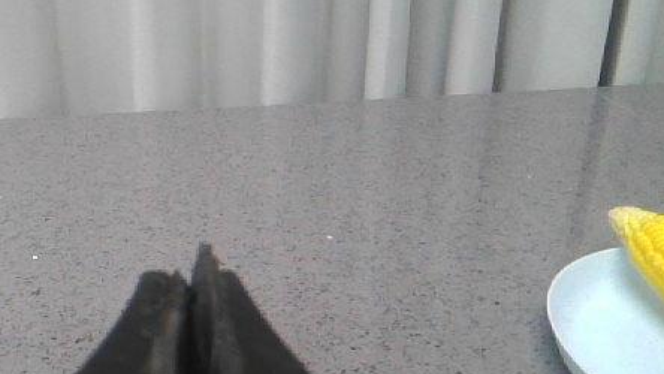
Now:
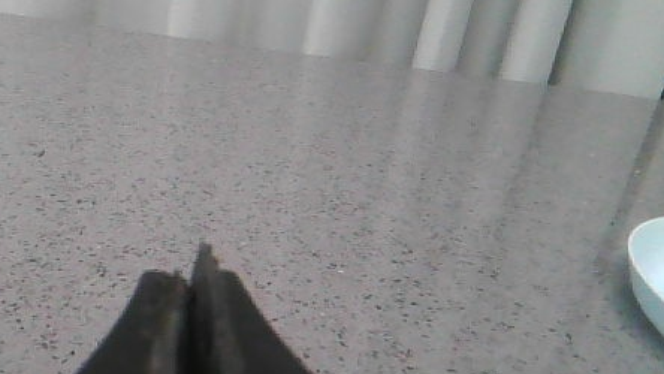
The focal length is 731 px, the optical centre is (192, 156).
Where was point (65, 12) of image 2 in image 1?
[37, 107]
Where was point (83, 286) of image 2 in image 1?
out of view
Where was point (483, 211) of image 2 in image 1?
[429, 267]
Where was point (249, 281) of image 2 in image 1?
out of view
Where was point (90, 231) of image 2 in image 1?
hidden
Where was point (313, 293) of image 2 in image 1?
out of view
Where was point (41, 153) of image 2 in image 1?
[36, 288]
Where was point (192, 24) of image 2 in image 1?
[156, 97]
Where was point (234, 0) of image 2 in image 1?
[190, 67]
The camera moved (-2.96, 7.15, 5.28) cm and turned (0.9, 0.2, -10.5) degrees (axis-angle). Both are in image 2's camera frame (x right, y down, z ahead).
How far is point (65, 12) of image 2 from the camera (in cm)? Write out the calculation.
Same point in image 1: (37, 107)
Lens distortion: small
Without the rotation = (37, 107) rotated by (-0.9, -0.2, 10.5) degrees = (45, 91)
Parallax in y = 91 - 12 = 79 px
Pixels from centre = 91 - 156 = -65 px
Depth = (focal length * move down - pixels from centre * move ahead) / parallax = (731 * 7.15 - (-65) * 5.28) / 79 = (5226.65 - (-343.2)) / 79 = 5569.85 / 79 = 70.5 cm
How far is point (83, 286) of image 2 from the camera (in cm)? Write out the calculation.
Same point in image 1: out of view, so can't triangulate
Estimated depth ~ 28.4 cm
